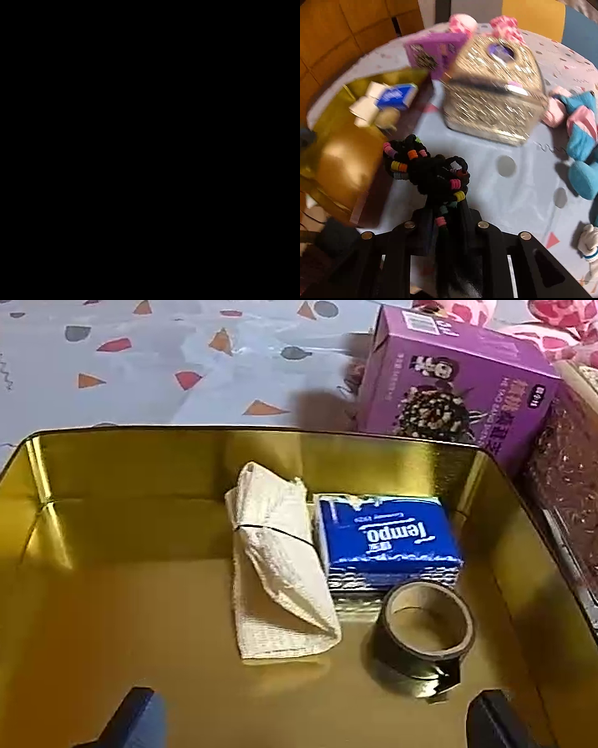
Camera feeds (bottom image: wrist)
range the confetti-print cloth near 152,343 to the gold tray near 1,509:
28.4 centimeters
the confetti-print cloth near 152,343 camera distance:
44.5 centimeters
the gold tray near 1,509/the purple box near 454,374 closer to camera:
the gold tray
the folded white cloth near 275,577 - width:
4.3 centimeters
